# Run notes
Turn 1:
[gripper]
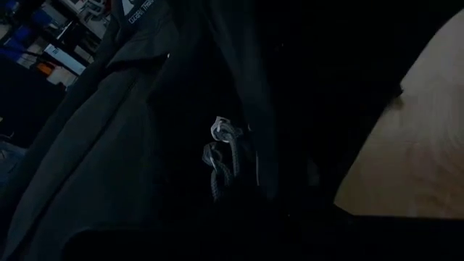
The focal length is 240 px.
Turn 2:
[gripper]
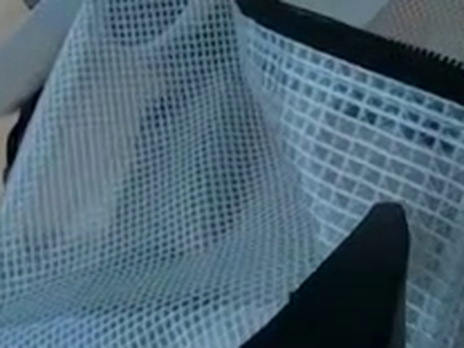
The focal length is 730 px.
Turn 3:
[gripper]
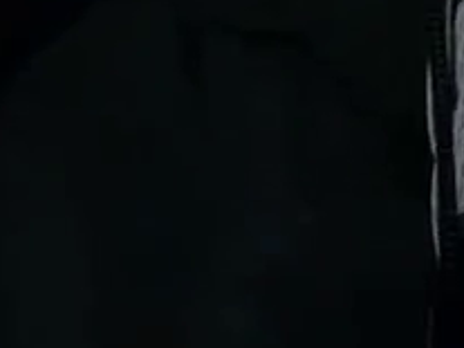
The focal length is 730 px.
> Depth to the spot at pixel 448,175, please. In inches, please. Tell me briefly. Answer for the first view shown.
Roughly 5.3 inches from the viewpoint.
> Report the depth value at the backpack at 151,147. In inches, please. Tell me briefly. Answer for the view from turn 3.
Close to 10.3 inches.
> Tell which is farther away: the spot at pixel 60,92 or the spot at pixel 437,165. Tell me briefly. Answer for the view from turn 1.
Farther: the spot at pixel 60,92
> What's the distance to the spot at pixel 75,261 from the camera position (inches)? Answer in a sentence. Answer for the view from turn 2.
I'd say 9.9 inches.
